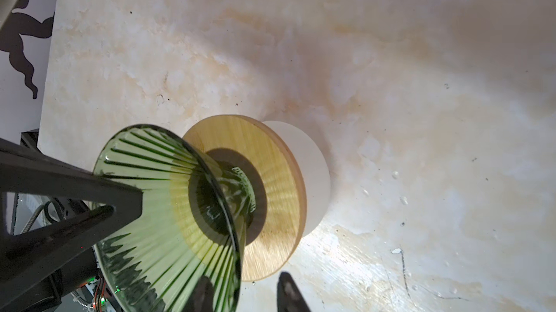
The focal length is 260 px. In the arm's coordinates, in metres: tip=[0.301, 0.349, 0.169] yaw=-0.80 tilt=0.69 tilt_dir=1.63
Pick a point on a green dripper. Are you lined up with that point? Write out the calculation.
Green dripper: pixel (158, 253)
Going straight down, the gripper lands at: (296, 233)
Error right in the image ≈ -0.078 m
Error up in the image ≈ -0.017 m
Image right, in the arm's axes = (cos(yaw), sin(yaw)) = (cos(-0.80), sin(-0.80)) = (0.697, -0.717)
Image up, in the arm's axes = (-sin(yaw), cos(yaw)) = (0.717, 0.697)
Move = error right · image right + error up · image up = -0.078 · (0.697, -0.717) + (-0.017) · (0.717, 0.697) = (-0.067, 0.044) m
New position = tip + move = (0.301, 0.349) + (-0.067, 0.044) = (0.234, 0.393) m
Length of the move = √((-0.067)² + 0.044²) = 0.080 m
Lined up (within 0.02 m)? 0.080 ≥ 0.02, so no
